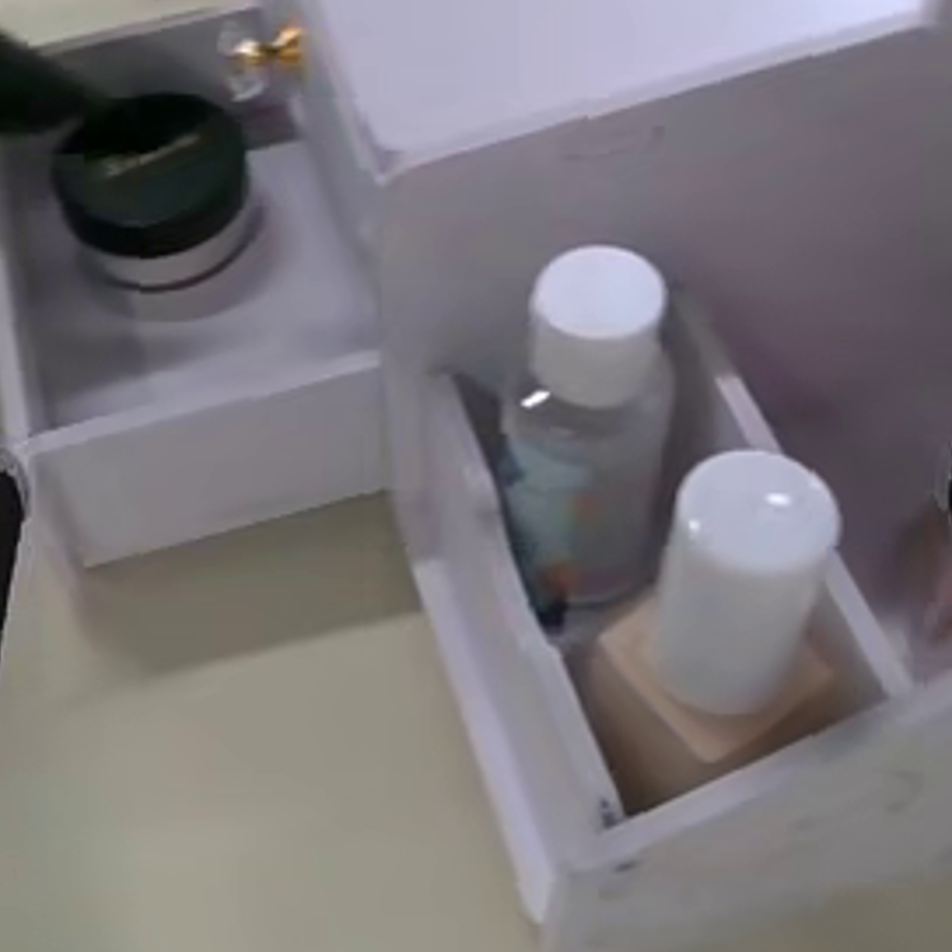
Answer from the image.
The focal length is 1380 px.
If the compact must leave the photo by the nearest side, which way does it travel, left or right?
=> Left.
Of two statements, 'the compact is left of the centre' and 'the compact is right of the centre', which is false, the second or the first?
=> The second.
